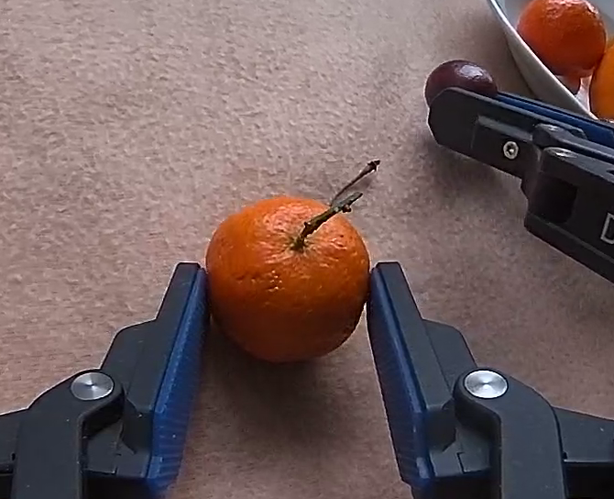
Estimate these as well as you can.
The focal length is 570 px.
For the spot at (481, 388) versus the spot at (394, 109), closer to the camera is the spot at (481, 388).
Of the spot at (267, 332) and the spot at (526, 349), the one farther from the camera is the spot at (526, 349).
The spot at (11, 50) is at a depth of 14.3 centimeters.
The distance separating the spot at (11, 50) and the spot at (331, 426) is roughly 13.6 centimeters.
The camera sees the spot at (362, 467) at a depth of 12.6 centimeters.
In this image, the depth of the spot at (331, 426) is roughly 12.9 centimeters.
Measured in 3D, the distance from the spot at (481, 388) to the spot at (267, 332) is 4.7 centimeters.
